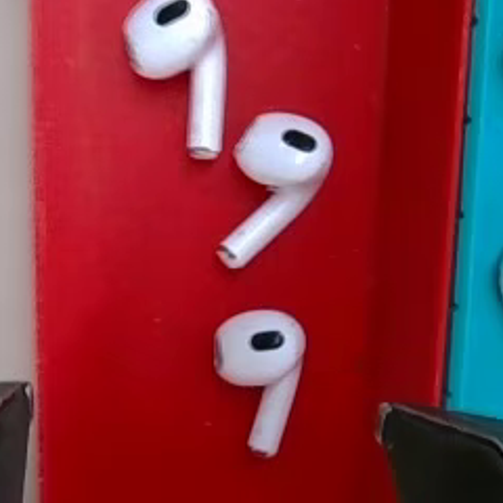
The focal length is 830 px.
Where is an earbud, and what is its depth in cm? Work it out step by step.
Pixel: (260, 342)
Endpoints: (260, 311), (260, 455)
Span in pixels = 455 - 311 = 144 px
True span ≈ 3.1 cm
Depth = focal length × true span / span in pixels = 830 × 3.1 / 144 = 17.9 cm
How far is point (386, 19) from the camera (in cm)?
16.7
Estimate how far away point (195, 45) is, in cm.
15.1
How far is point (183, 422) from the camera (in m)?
0.18
